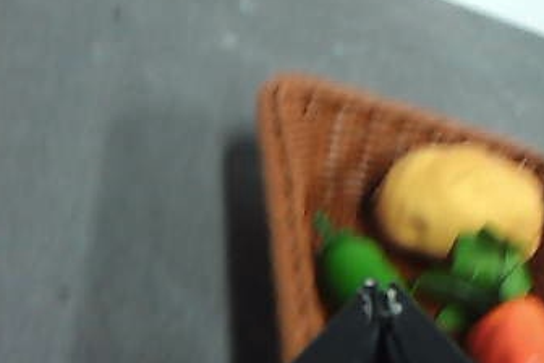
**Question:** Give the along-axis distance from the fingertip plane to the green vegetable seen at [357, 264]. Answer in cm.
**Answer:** approx. 17.0 cm

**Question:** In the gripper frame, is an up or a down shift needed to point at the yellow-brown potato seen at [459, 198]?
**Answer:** down

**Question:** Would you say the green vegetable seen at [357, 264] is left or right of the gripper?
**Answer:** left

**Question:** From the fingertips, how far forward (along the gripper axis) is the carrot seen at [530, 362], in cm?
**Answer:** approx. 14.9 cm

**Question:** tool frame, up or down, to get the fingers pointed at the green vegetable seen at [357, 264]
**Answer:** down

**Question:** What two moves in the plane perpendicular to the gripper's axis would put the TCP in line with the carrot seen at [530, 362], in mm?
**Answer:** right 63 mm; down 119 mm

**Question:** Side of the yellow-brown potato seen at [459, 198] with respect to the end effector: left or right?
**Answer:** right

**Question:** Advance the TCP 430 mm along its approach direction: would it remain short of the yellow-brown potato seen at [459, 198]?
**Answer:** no

